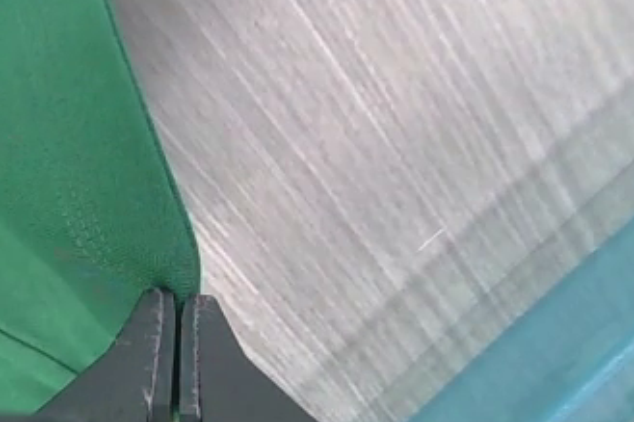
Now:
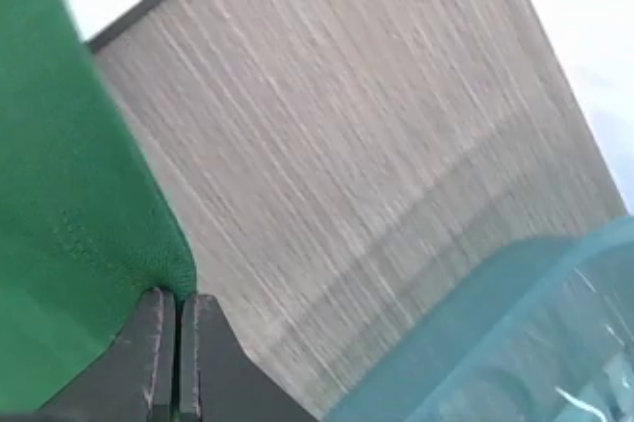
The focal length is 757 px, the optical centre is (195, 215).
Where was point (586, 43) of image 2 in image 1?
out of view
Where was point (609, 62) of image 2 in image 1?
out of view
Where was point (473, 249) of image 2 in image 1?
out of view
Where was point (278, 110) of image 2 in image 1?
out of view
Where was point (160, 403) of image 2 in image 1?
on the gripper
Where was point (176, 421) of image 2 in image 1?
on the gripper
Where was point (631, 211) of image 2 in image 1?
out of view
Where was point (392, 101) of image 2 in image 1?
out of view
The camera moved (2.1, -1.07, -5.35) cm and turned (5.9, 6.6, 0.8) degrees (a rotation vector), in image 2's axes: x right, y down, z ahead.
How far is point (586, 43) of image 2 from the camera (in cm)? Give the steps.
In image 1: out of view, so can't triangulate
Depth ≈ 37.6 cm
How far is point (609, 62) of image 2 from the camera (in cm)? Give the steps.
In image 1: out of view, so can't triangulate
Depth ≈ 37.3 cm
